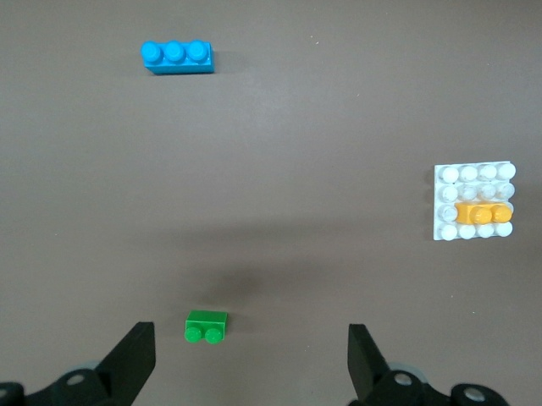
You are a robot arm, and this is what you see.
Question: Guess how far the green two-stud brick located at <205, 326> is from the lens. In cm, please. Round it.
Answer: 52 centimetres.

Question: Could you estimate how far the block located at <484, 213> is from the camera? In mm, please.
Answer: 497 millimetres.

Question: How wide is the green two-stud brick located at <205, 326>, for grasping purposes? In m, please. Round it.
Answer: 0.07 metres.

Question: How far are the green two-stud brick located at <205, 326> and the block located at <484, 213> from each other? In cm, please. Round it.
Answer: 47 centimetres.

